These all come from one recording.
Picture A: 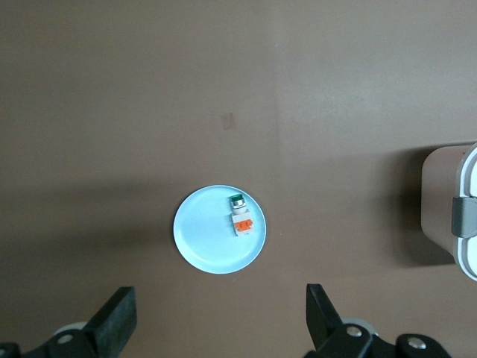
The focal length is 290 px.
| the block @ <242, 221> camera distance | 22.0 inches |
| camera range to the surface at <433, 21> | 21.2 inches |
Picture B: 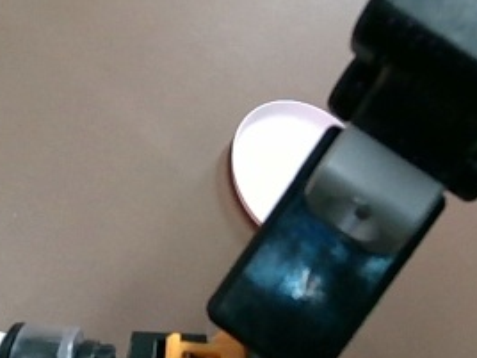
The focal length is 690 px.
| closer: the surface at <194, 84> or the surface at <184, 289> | the surface at <184, 289> |
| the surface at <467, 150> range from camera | 4.9 inches |
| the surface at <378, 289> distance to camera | 5.2 inches |
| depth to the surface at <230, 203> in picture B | 28.9 inches |
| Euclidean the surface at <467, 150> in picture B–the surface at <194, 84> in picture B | 26.6 inches |
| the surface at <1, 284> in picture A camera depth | 23.5 inches |
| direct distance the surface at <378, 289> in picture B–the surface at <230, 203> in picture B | 23.7 inches |
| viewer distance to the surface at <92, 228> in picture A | 23.0 inches |
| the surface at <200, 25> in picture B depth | 32.8 inches |
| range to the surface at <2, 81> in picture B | 26.6 inches |
